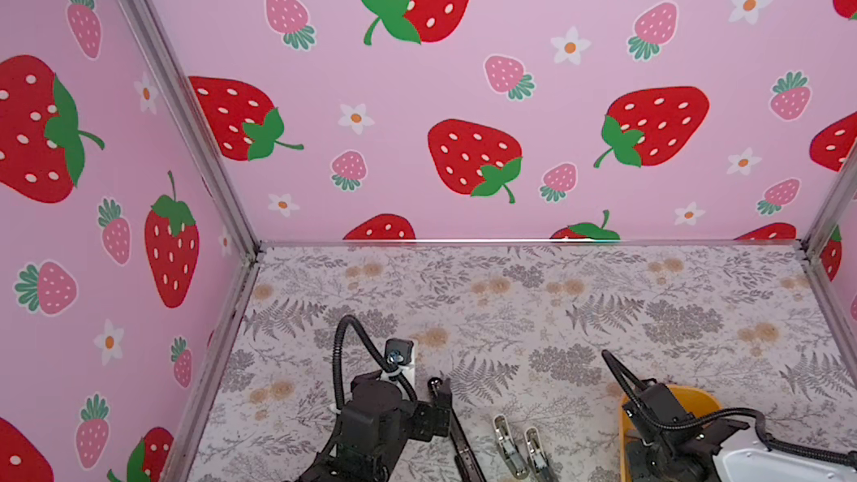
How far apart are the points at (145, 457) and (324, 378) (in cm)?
29.1
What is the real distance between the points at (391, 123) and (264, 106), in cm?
21.8
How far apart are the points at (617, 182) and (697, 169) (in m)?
0.15
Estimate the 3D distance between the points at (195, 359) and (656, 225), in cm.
93.0
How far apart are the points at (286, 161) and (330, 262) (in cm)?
21.7
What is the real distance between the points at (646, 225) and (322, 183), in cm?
66.4
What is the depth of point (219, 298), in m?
1.19
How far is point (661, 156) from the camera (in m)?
1.11
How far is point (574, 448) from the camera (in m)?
0.95
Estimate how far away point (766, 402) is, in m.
1.01
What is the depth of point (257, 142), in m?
1.08
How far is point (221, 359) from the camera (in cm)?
110.0
